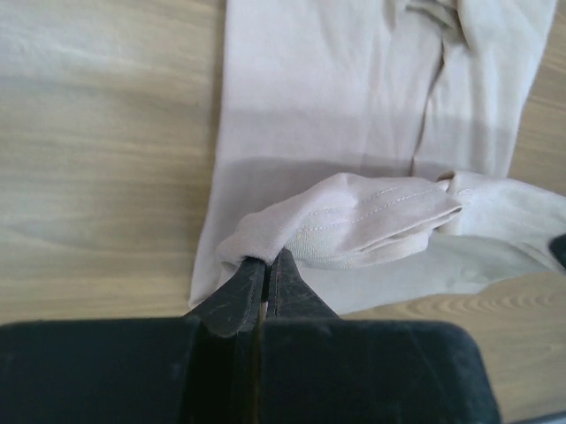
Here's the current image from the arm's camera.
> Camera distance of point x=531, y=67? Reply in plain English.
Somewhere near 0.272m.
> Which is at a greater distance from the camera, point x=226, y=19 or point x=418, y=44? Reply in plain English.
Point x=418, y=44 is more distant.
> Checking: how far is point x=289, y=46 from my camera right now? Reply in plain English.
Roughly 0.205m from the viewpoint.
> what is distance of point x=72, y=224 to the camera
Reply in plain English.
Its depth is about 0.196m.
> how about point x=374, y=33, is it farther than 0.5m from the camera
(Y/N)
N
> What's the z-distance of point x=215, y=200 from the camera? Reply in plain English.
The camera is 0.220m from point x=215, y=200.
